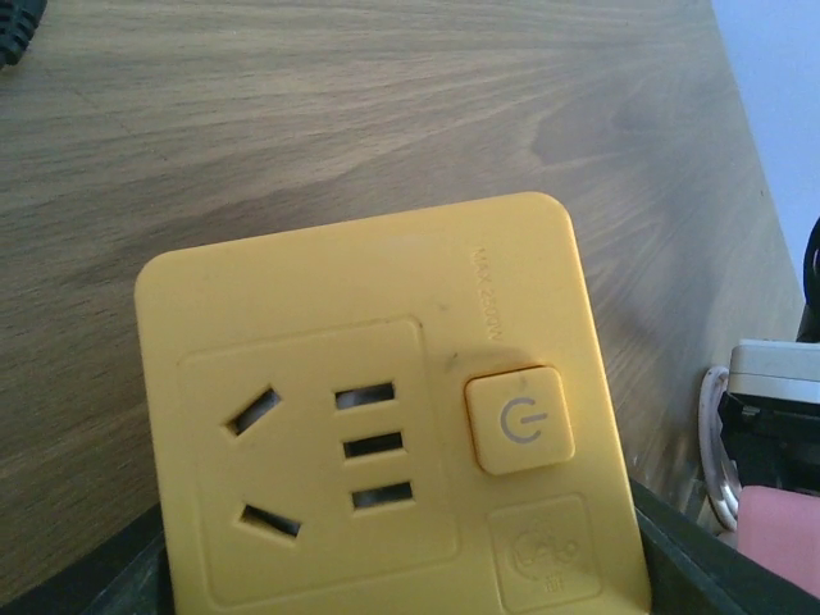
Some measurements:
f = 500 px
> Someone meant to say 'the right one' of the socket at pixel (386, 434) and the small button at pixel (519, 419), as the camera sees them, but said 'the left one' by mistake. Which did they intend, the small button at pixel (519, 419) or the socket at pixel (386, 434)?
the small button
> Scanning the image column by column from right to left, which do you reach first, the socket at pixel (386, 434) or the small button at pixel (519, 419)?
the small button
